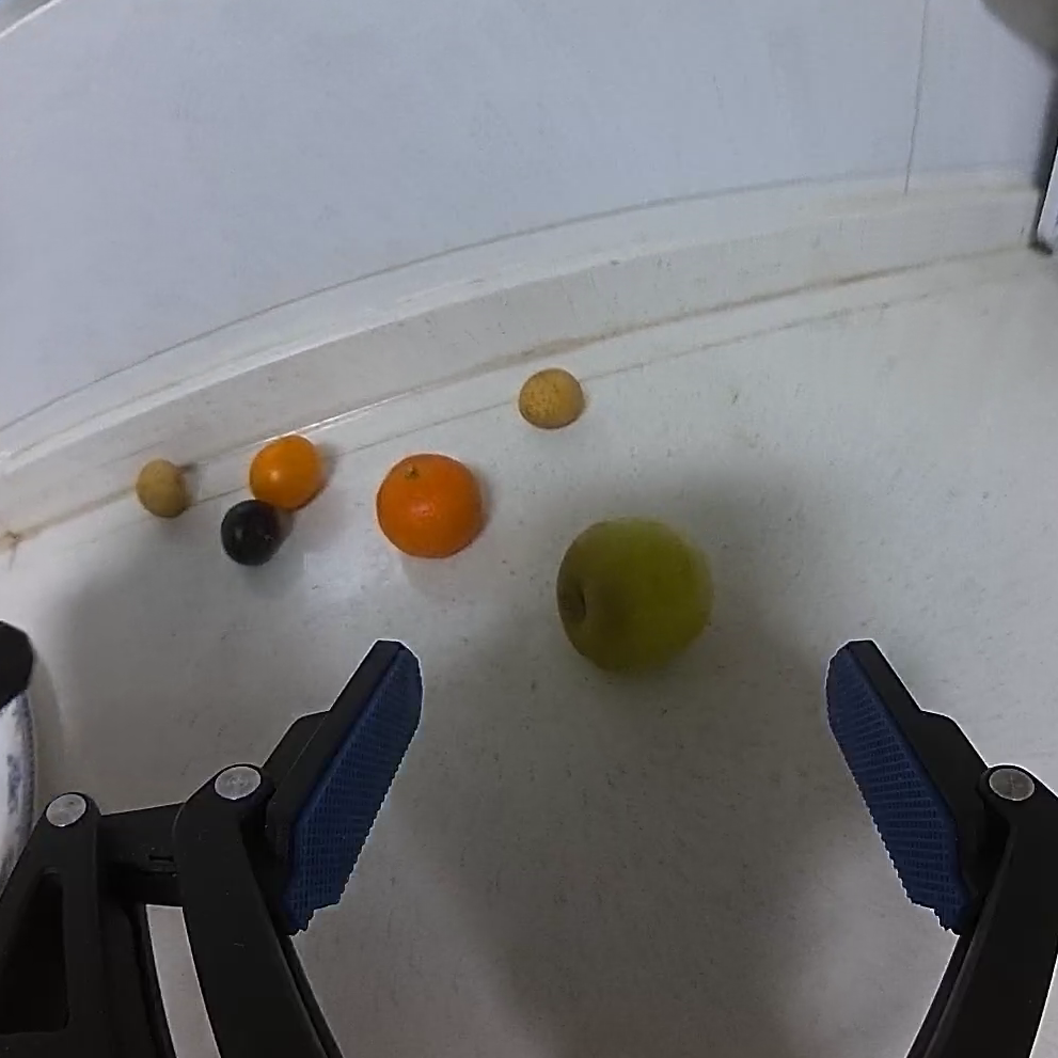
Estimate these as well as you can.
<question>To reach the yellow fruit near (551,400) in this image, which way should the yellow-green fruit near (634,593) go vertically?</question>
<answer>up</answer>
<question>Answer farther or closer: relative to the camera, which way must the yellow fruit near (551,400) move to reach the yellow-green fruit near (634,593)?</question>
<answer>closer</answer>
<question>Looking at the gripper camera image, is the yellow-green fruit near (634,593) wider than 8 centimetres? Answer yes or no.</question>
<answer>No</answer>
